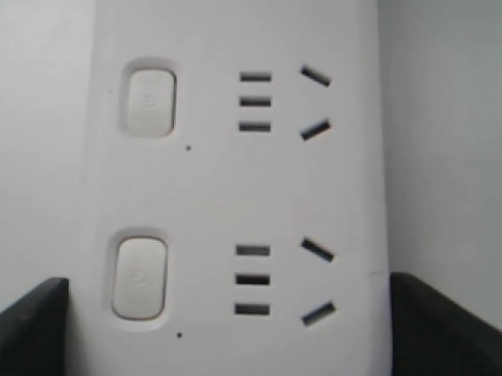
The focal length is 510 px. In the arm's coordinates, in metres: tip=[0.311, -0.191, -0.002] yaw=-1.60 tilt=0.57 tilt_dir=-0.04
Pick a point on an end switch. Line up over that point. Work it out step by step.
End switch: at (139, 277)
Spot straight below the gripper: (228, 330)
Gap right in the image: about -0.018 m
Gap up in the image: about 0.011 m
Image right, in the arm's axes = (cos(yaw), sin(yaw)) = (cos(-1.60), sin(-1.60)) = (-0.029, -1.000)
Image up, in the arm's axes = (-sin(yaw), cos(yaw)) = (1.000, -0.029)
Move = gap right * image right + gap up * image up = -0.018 * (-0.029, -1.000) + 0.011 * (1.000, -0.029) = (0.012, 0.018) m
New position = tip + move = (0.311, -0.191) + (0.012, 0.018) = (0.323, -0.173) m
Distance to move = sqrt(0.012^2 + 0.018^2) = 0.022 m
Lined up to begin with (within 0.02 m)? 0.022 >= 0.02, so no
